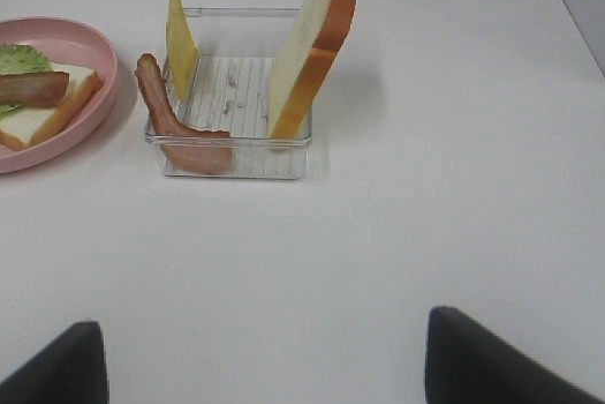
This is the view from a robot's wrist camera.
Would you disagree or agree with calling it a mistake to say the bread slice seen at (304, 60) is right of the gripper from the camera's view? Answer: disagree
Which image direction, right or left, takes a centred tool toward the bacon strip seen at (209, 161)? Answer: left
To crop away whatever lies beyond the bacon strip seen at (209, 161), on the side opposite the bread slice seen at (304, 60), which edge of the image would you trim, left or right? Answer: left
